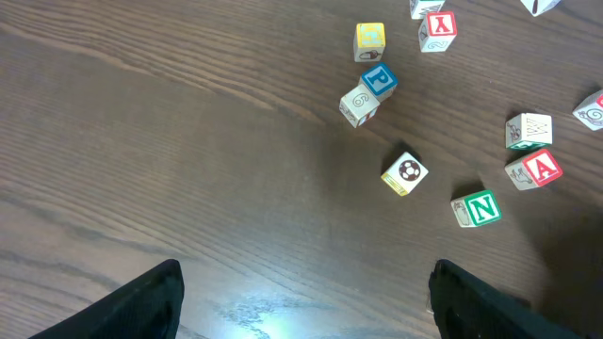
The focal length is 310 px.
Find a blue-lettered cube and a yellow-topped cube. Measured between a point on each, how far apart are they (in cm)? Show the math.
Blue-lettered cube: pixel (380, 80), depth ≈ 32.5 cm
Yellow-topped cube: pixel (369, 38), depth ≈ 33.6 cm
Difference in the image plane ≈ 5.1 cm
Depth difference = 33.6 - 32.5 = 1.1 cm
Straight-line distance = sqrt(difference in the image plane^2 + depth difference^2) = sqrt(5.1^2 + 1.1^2) = 5.2 cm
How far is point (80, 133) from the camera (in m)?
0.359
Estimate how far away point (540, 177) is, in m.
0.296
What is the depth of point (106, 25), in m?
0.388
